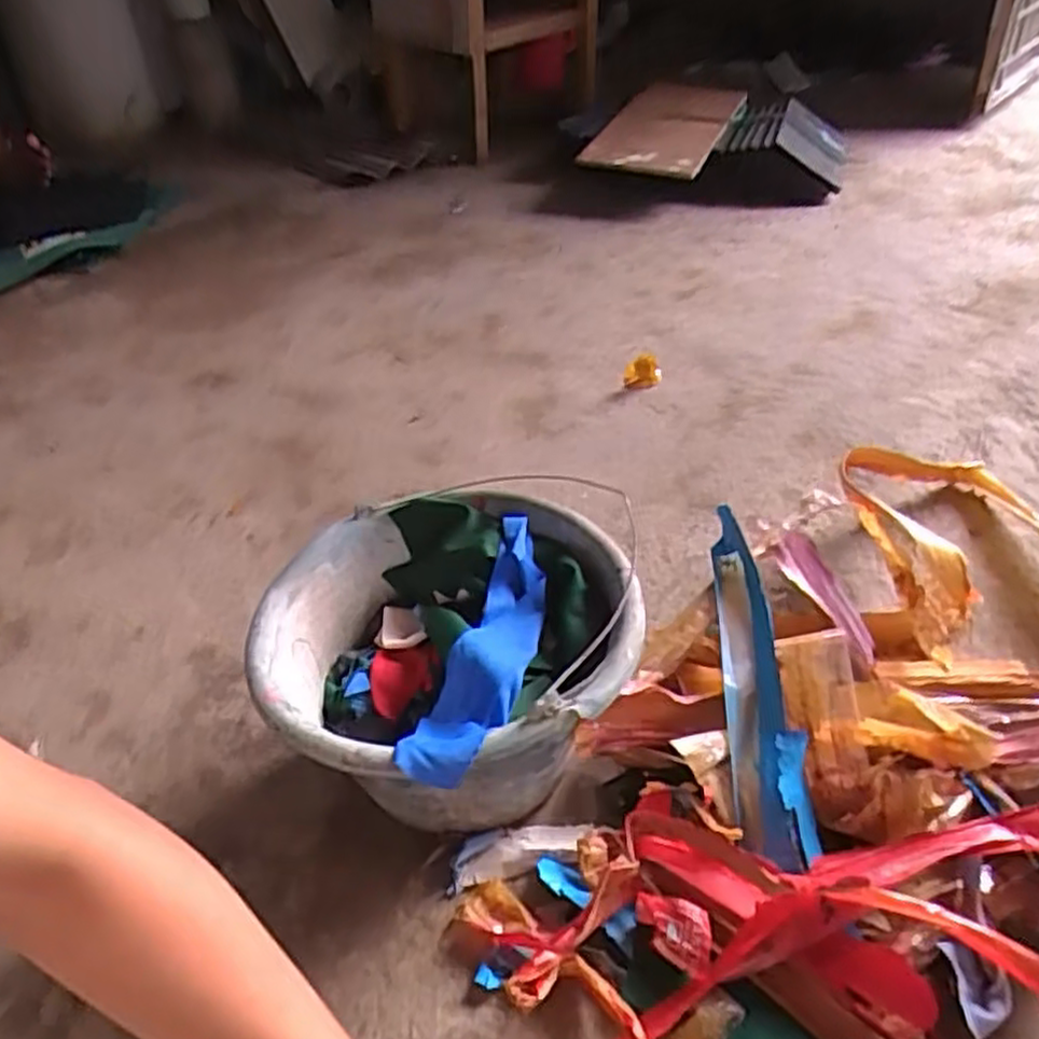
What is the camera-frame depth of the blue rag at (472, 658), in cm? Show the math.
Edges: (528, 523), (408, 778)
Physical size across the line of sight ≈ 18.9 cm
Apparent size = √((528 - 408)² + (778 - 523)²) = 282 px
Focal length ≈ 790 px
Depth = focal length × physical size / apparent size = 790 × 18.9 / 282 = 52.9 cm
